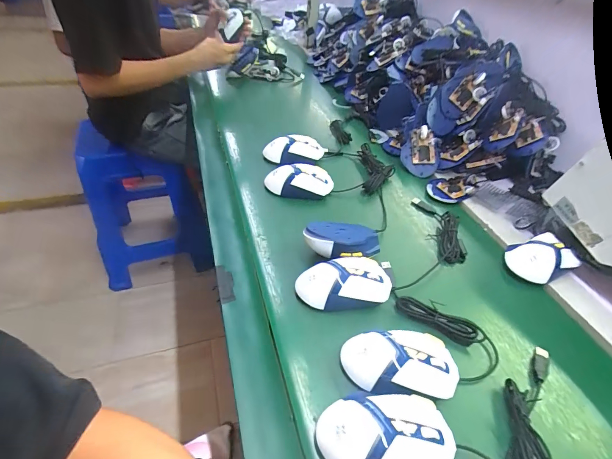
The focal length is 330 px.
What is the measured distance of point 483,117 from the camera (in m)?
0.745

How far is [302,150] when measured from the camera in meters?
0.708

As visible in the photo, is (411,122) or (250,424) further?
(411,122)

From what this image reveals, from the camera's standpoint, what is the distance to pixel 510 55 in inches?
34.59

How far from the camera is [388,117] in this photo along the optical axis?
3.222ft

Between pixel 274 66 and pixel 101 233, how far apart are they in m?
1.057

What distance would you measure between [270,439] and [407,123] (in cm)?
75.5

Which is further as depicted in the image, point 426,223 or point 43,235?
point 43,235

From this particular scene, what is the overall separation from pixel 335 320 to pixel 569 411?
0.900ft

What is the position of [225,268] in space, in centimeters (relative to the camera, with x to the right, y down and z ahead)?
(-11.2, 5.5, 45.8)

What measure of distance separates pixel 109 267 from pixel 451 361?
4.777 ft

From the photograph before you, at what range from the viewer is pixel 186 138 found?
106.3 cm

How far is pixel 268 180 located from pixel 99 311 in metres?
1.120

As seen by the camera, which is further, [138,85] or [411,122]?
[138,85]

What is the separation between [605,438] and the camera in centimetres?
34.8

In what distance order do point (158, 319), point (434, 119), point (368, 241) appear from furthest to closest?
point (158, 319), point (434, 119), point (368, 241)

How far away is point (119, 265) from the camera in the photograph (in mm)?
1377

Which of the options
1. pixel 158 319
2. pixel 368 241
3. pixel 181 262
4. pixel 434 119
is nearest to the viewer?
pixel 368 241

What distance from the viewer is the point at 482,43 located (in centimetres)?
98.2

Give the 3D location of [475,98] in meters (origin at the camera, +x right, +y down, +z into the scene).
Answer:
(0.395, -0.306, 0.761)

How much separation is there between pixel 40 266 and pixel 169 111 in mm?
990

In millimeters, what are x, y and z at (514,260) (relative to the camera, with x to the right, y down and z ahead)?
(329, 48, 517)

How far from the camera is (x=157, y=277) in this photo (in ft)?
4.597
